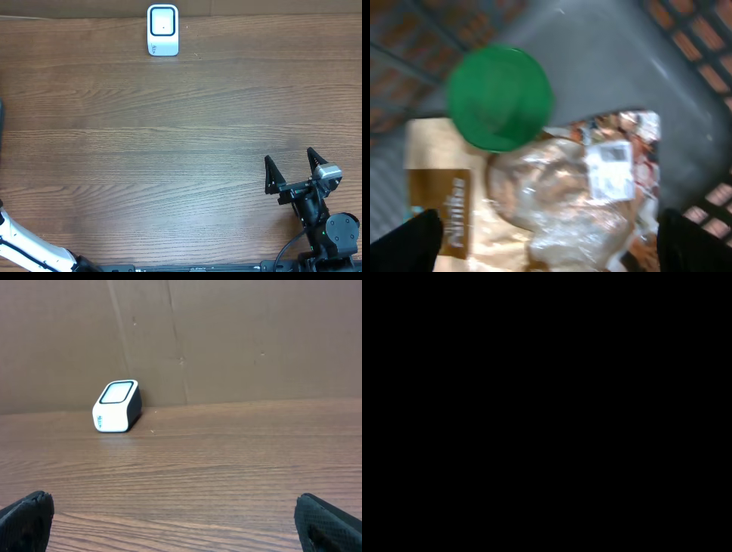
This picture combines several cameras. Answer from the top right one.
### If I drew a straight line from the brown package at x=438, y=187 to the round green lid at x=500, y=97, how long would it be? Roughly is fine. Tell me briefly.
~104 mm

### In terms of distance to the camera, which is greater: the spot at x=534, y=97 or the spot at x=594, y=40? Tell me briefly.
My answer is the spot at x=594, y=40.

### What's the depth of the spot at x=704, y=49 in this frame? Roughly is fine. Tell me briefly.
The depth is 193 mm.

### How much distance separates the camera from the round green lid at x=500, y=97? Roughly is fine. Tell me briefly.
The depth is 148 mm.

